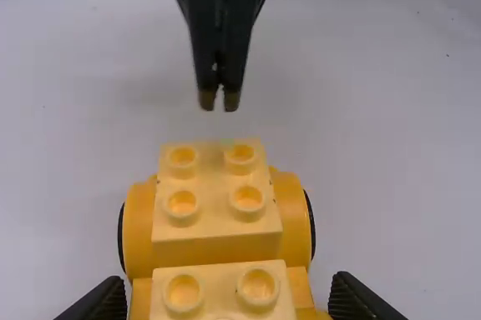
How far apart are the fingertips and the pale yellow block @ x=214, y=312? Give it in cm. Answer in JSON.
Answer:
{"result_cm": 2.7}
